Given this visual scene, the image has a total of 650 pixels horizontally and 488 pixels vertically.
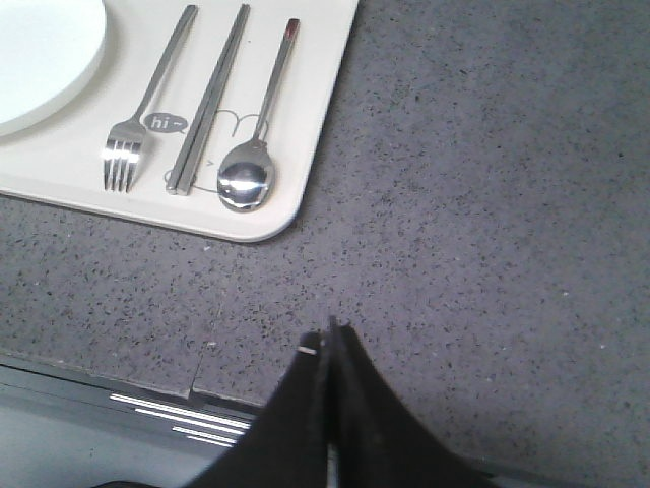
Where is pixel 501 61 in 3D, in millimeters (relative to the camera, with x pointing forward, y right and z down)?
(394, 140, -133)

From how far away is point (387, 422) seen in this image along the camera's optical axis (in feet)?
0.248

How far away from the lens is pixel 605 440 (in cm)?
26.2

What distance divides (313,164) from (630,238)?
20.9cm

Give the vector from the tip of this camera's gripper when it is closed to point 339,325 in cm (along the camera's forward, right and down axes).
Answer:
(16.5, 0.7, 2.1)

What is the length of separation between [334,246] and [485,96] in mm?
171

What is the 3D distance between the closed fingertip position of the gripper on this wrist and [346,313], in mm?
180

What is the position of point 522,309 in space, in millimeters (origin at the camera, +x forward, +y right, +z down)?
(296, 118, 45)

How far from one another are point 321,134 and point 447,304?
150 millimetres

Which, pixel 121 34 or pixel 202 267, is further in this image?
pixel 121 34

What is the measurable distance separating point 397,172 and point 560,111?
13.4 centimetres

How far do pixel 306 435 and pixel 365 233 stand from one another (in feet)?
0.828

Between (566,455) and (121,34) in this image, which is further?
(121,34)

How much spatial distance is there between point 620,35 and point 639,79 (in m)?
0.050

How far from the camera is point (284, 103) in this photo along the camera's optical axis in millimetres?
373

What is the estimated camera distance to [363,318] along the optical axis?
0.963 feet

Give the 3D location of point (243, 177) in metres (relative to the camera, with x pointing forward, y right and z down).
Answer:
(0.335, -0.053, -0.037)

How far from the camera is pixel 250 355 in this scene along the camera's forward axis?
11.16 inches

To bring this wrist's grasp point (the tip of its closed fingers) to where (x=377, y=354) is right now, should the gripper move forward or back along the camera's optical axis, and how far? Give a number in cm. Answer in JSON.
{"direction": "forward", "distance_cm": 16.7}

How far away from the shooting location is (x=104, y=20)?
39.0 cm

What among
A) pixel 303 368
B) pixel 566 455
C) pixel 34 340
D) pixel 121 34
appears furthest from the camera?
pixel 121 34

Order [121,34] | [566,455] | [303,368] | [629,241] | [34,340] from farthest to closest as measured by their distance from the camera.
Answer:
1. [121,34]
2. [629,241]
3. [34,340]
4. [566,455]
5. [303,368]

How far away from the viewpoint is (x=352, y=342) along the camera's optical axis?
106 millimetres

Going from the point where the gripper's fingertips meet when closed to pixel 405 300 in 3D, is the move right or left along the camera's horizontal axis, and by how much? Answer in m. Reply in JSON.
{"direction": "right", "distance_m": 0.047}

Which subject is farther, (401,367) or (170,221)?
(170,221)

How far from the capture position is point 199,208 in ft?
1.079

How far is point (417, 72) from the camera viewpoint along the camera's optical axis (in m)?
0.389
